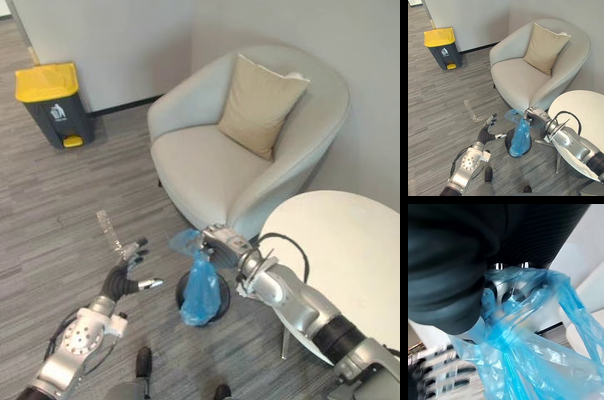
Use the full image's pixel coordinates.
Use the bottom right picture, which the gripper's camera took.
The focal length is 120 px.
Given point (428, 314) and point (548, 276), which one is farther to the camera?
point (548, 276)

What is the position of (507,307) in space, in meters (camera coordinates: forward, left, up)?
(0.102, -0.001, -0.005)

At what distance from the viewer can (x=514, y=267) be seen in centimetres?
9.5

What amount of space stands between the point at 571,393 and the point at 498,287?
0.482ft

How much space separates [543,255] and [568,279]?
0.186ft

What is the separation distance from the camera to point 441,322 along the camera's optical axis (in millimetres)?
65

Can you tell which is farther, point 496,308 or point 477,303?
point 496,308

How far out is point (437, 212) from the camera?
3.7 centimetres

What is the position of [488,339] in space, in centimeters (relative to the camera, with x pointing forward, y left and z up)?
(10.4, 1.5, -3.2)

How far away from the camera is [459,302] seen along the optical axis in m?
0.060

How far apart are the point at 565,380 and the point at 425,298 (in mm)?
157

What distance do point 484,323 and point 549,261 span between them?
6.7 centimetres

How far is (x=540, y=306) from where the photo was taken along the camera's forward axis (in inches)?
4.18

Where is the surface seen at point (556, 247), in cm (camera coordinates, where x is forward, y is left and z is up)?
(7.4, -2.9, 3.2)

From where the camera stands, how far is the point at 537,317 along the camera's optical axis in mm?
110

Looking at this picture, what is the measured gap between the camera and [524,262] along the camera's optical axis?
0.088 metres

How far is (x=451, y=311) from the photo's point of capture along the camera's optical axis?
0.061 meters

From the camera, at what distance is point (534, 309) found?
4.18 inches

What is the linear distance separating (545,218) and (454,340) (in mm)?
109

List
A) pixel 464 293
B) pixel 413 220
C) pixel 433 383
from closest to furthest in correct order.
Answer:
pixel 413 220 → pixel 464 293 → pixel 433 383

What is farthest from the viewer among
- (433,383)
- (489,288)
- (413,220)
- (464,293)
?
(433,383)

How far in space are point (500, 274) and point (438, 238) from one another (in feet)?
0.191

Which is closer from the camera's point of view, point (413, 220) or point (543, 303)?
point (413, 220)
